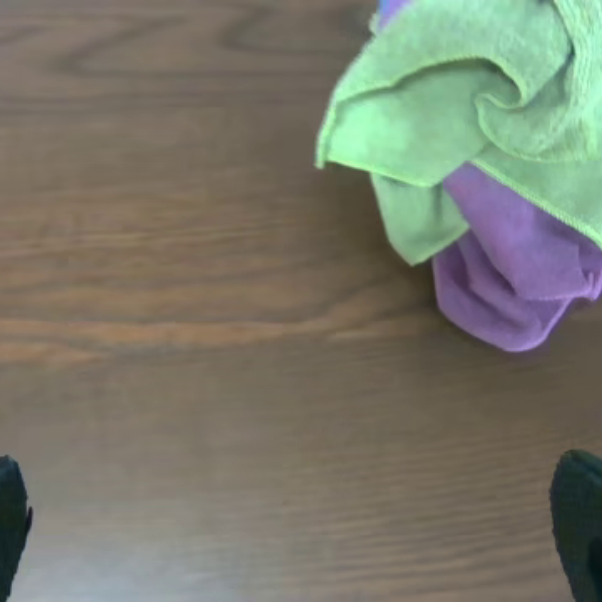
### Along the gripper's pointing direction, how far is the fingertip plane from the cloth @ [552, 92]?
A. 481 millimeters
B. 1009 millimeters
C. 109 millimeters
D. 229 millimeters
D.

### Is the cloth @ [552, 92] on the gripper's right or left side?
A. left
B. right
B.

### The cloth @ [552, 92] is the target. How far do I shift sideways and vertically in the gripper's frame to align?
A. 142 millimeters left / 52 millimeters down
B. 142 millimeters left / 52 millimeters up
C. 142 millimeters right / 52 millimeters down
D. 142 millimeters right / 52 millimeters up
D.

